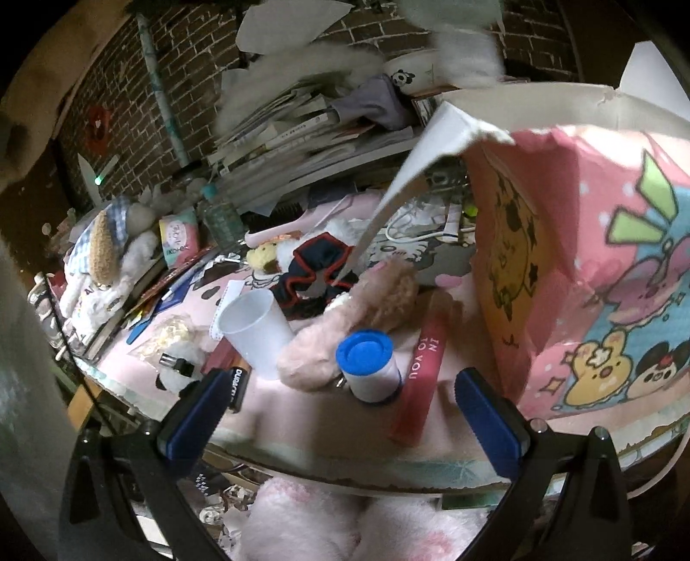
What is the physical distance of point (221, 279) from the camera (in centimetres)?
32.4

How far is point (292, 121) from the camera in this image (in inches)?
14.36

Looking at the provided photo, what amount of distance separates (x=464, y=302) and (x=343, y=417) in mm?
116

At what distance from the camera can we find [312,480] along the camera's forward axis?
0.373 feet

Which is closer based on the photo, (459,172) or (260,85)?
(459,172)

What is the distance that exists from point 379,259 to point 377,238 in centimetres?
4.0

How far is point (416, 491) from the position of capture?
95 mm

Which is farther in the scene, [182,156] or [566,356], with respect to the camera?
[182,156]

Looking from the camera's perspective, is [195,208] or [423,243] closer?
[423,243]

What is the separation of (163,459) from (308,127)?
0.399 m

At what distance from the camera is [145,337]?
27.2 cm

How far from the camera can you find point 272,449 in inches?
5.21

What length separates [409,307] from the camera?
165 millimetres

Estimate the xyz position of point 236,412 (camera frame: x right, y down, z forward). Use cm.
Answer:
(-7.4, 8.2, 15.6)

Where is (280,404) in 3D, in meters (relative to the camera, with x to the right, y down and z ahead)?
(-0.041, 0.072, 0.156)

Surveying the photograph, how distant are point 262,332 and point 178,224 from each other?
34.4 centimetres

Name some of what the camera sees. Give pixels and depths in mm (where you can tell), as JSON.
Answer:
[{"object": "panda bowl", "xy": [410, 71], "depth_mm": 249}, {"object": "green-capped bottle", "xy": [220, 216], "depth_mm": 348}, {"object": "pink plush toy", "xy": [358, 319], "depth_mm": 149}, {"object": "red lipstick tube", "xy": [421, 380], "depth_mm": 126}, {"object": "pink cartoon-printed box", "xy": [595, 276]}, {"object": "blue lid", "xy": [368, 367], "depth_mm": 123}]

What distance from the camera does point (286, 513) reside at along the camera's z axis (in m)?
0.226
